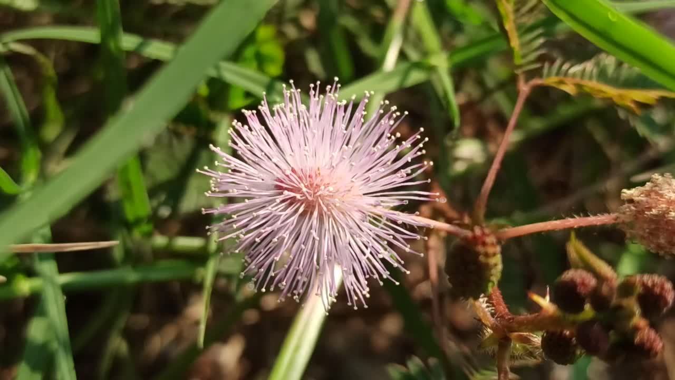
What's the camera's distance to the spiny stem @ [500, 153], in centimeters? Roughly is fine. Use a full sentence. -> Relative to the camera, the spiny stem @ [500, 153] sits at a depth of 8cm.
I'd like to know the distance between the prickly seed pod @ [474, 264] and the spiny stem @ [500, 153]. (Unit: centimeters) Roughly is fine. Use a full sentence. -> The estimated distance from the spiny stem @ [500, 153] to the prickly seed pod @ [474, 264] is 1cm.
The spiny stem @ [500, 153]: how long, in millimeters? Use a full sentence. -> The estimate for the length of the spiny stem @ [500, 153] is 14mm.
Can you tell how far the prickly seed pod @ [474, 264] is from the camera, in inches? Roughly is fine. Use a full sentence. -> The prickly seed pod @ [474, 264] has a depth from the camera of 3in.
